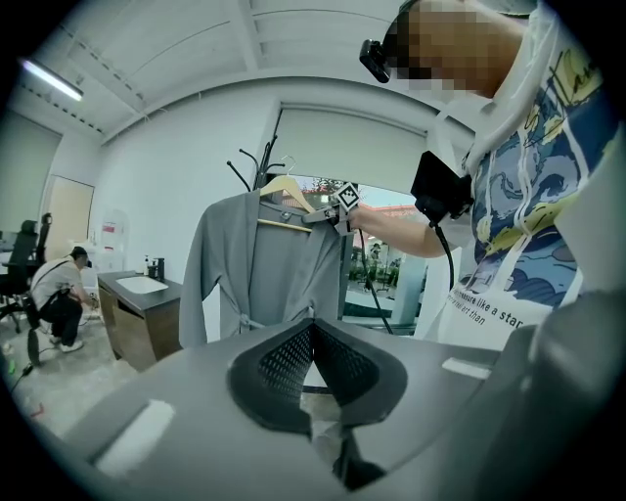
Measured in 3D, the distance from the rack at (260, 178) to the garment at (263, 263) is 20.6 inches.
For the rack at (260, 178) versus the garment at (263, 263), the deeper object is the rack.
Seen from the camera, point (394, 290) lies further off than point (300, 170) by about 8.4 inches.
